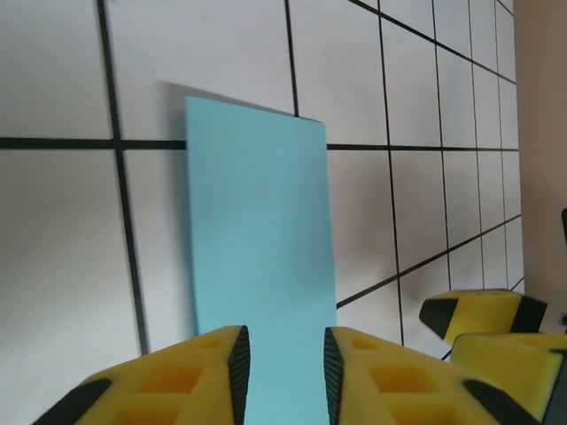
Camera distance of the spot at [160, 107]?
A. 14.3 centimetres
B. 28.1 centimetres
A

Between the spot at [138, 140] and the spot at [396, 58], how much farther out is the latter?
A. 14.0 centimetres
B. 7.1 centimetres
A

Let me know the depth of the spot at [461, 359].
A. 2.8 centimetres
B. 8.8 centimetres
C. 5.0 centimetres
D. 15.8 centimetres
D

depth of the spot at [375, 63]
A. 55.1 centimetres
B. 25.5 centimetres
B

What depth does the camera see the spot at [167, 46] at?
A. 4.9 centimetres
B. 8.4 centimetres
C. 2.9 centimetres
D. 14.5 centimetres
D

